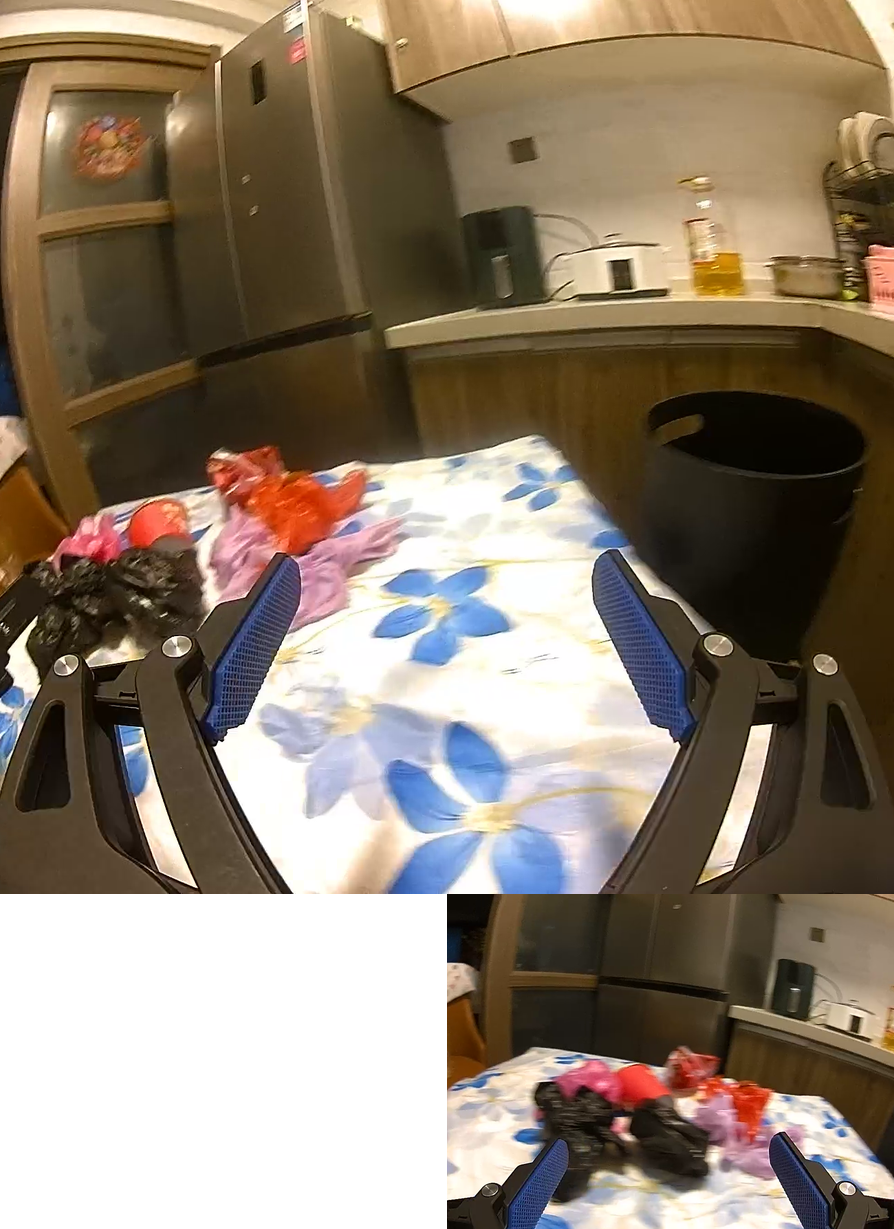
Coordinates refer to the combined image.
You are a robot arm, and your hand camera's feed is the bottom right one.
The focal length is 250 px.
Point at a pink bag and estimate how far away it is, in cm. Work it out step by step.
Pixel: (590, 1082)
Edge pixels: (559, 1075), (620, 1084)
Size in the image = sqrt((620 - 559)**2 + (1084 - 1075)**2) = 62 px
True size ~ 7.6 cm
Depth = focal length * true size / size in the image = 250 * 7.6 / 62 = 30.6 cm
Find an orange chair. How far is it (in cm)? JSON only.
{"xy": [468, 1028], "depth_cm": 85.2}
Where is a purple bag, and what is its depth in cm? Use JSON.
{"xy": [736, 1152], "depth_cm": 26.5}
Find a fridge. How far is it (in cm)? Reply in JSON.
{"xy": [672, 951], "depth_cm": 95.4}
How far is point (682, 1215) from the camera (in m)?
0.193
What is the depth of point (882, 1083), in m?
0.686
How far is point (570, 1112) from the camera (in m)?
0.218
